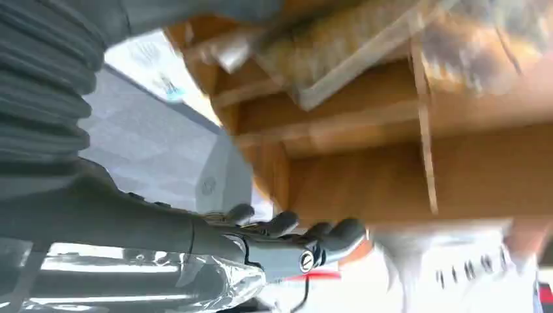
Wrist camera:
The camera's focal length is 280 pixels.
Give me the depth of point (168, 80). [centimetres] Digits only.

22.8

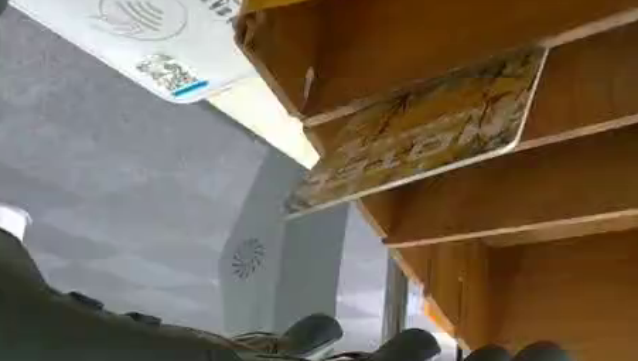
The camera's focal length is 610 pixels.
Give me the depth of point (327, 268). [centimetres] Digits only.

136.6

